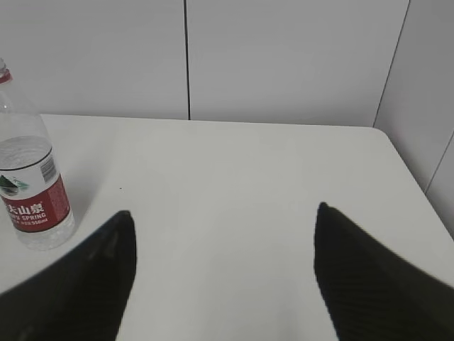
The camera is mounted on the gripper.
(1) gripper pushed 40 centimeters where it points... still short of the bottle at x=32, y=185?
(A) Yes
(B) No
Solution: B
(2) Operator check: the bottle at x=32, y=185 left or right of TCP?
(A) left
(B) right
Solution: A
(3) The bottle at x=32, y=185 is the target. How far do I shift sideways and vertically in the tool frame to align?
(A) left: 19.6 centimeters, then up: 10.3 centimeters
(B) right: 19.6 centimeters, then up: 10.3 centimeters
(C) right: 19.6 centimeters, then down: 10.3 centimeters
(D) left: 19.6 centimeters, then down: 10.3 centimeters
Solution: D
